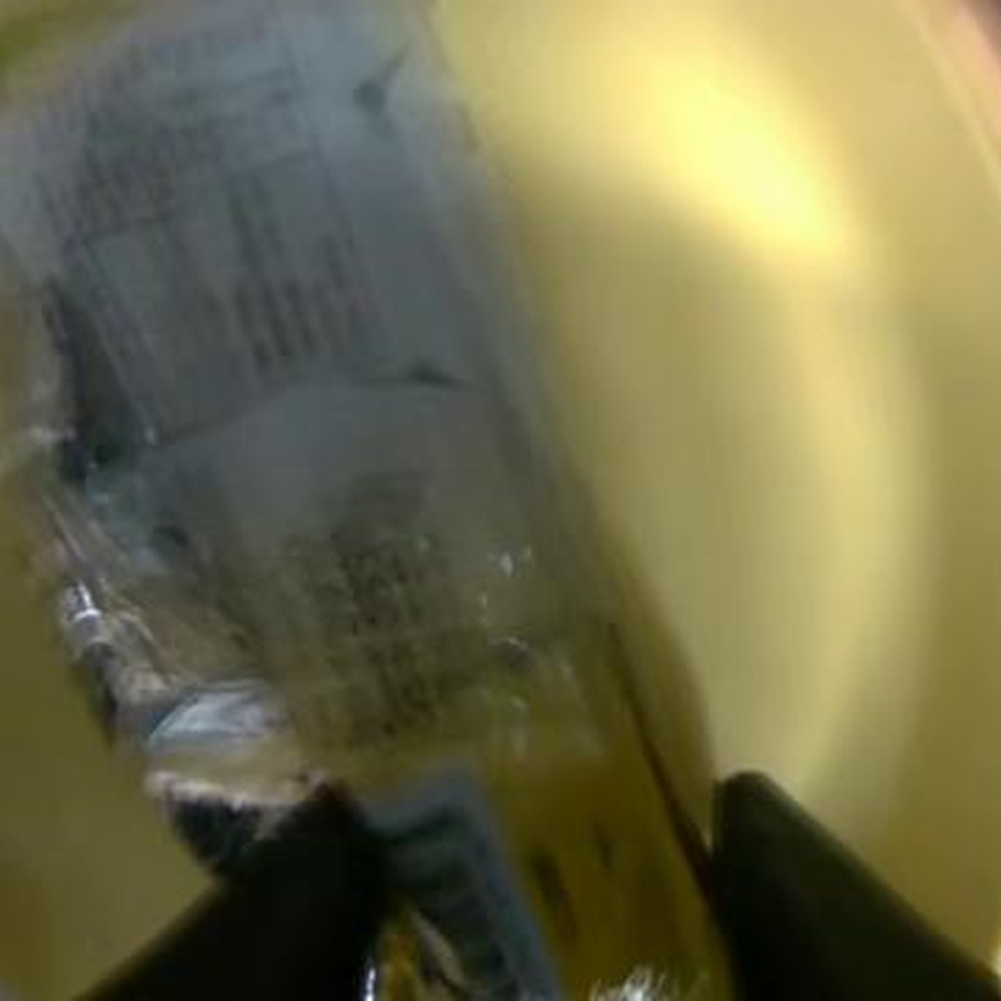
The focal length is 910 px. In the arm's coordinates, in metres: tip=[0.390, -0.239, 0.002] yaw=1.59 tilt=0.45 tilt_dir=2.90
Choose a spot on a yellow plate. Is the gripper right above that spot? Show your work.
Yellow plate: pixel (799, 273)
Spot straight below the gripper: (530, 821)
Offset right in the image ≈ 0.026 m
Offset up in the image ≈ 0.058 m
Image right, in the arm's axes = (cos(yaw), sin(yaw)) = (cos(1.59), sin(1.59)) = (-0.019, 1.000)
Image up, in the arm's axes = (-sin(yaw), cos(yaw)) = (-1.000, -0.019)
Move = offset right × image right + offset up × image up = 0.026 × (-0.019, 1.000) + 0.058 × (-1.000, -0.019) = (-0.058, 0.025) m
New position = tip + move = (0.390, -0.239) + (-0.058, 0.025) = (0.332, -0.214) m
Distance to move = √((-0.058)² + 0.025²) = 0.063 m
Lined up (within 0.02 m)? 0.063 ≥ 0.02, so no
